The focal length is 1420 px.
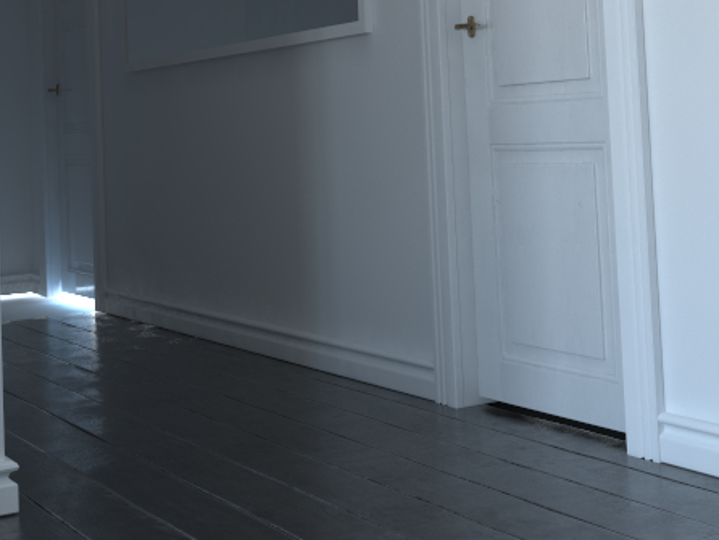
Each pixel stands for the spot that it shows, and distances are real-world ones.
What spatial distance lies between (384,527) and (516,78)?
56.9 inches

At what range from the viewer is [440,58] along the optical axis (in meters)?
4.20

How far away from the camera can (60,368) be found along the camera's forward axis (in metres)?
5.51

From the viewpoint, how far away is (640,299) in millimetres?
3491

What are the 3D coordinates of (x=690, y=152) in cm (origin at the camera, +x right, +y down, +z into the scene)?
(78, -27, 331)

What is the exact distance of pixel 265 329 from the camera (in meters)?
5.49

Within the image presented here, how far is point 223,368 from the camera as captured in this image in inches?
208

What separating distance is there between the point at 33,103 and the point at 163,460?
469 centimetres

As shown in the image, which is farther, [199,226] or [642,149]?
[199,226]

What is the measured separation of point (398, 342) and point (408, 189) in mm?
500

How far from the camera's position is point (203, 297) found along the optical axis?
19.9 feet

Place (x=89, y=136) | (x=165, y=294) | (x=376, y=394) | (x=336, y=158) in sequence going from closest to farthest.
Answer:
(x=376, y=394) < (x=336, y=158) < (x=165, y=294) < (x=89, y=136)

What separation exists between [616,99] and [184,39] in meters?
2.94

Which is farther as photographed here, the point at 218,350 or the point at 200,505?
the point at 218,350

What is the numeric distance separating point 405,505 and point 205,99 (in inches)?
118

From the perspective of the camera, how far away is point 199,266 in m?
6.10

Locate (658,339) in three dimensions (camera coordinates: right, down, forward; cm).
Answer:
(73, 17, 348)

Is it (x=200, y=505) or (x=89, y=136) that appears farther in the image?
(x=89, y=136)

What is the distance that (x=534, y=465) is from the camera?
3.56 metres

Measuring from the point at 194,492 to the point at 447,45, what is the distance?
4.95ft

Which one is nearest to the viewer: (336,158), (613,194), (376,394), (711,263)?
(711,263)

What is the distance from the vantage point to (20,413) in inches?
184

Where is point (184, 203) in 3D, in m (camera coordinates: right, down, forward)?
(-0.75, -0.29, 6.19)
